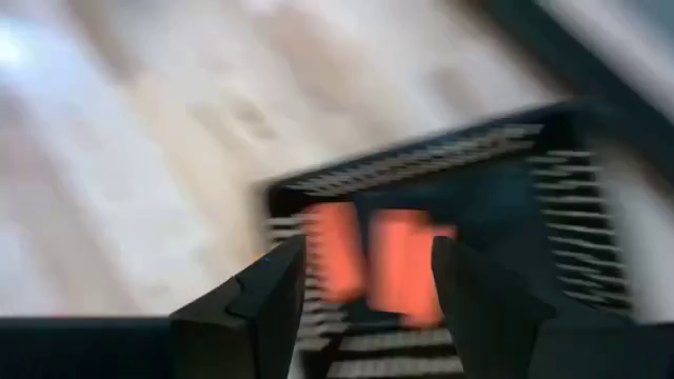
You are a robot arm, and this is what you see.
<question>Give me the range from the camera to the spot at x=555, y=143.</question>
<answer>About 15.3 cm</answer>
<question>Assess if the spot at x=404, y=96 is at a larger distance from the camera than the spot at x=23, y=95. Answer yes or no.</question>
<answer>No</answer>
<question>Along the viewing direction, how far away is the spot at x=48, y=146?</question>
<answer>About 32.1 cm</answer>
